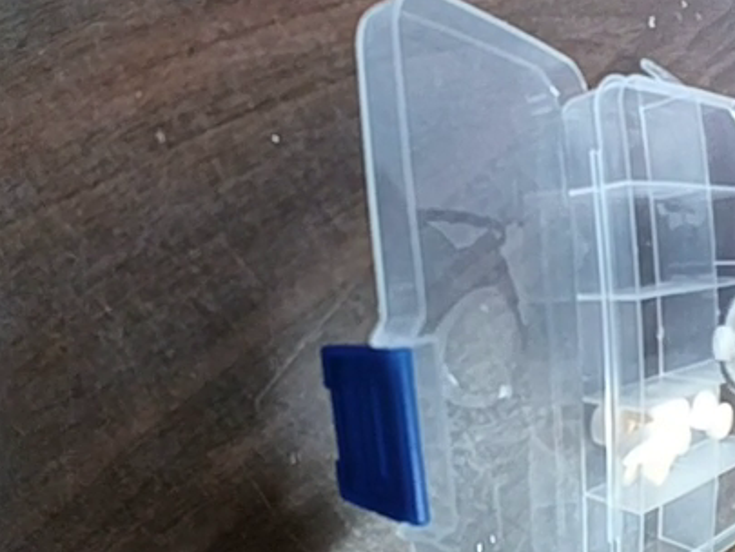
the surface at (236, 278) distance to camera: 0.107 m
camera range to the surface at (612, 340): 0.130 m
nearest pick (the surface at (320, 287), the surface at (699, 322)): the surface at (320, 287)
the surface at (676, 140) depth from viewpoint: 0.141 m
